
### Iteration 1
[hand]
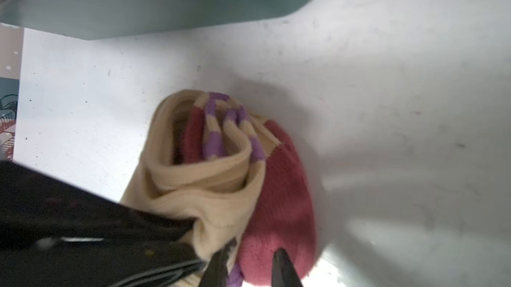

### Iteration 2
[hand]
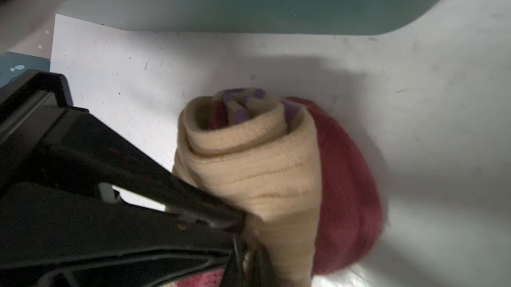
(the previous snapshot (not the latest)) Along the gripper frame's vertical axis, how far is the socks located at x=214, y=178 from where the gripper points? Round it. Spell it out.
up by three centimetres

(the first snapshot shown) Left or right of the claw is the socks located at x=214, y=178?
left

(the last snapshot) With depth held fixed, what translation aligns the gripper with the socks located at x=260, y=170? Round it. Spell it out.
right by one centimetre and up by three centimetres

